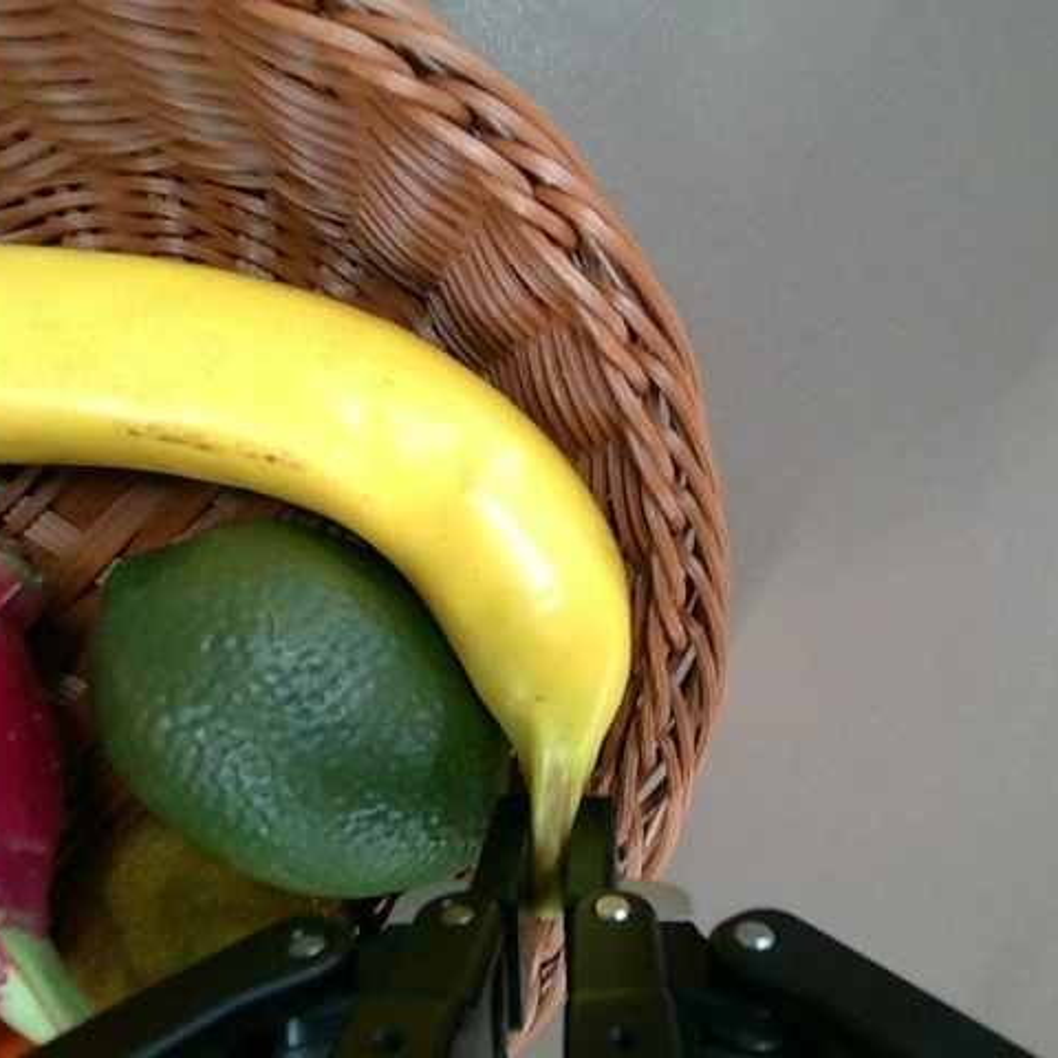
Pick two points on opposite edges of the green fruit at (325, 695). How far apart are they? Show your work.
Real size ≈ 5.3 cm
Edge pixels: (146, 803), (437, 628)
Apparent size = √((437 - 146)² + (803 - 628)²) = 340 px
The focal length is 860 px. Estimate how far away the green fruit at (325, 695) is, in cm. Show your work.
Distance from the camera = focal length × real size / apparent size = 860 × 5.3 / 340 = 13.4 cm
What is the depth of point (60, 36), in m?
0.139
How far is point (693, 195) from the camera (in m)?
0.209
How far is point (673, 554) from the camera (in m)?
0.159
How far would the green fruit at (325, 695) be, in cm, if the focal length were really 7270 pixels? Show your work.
Distance from the camera = focal length × real size / apparent size = 7270 × 5.3 / 340 = 113.3 cm
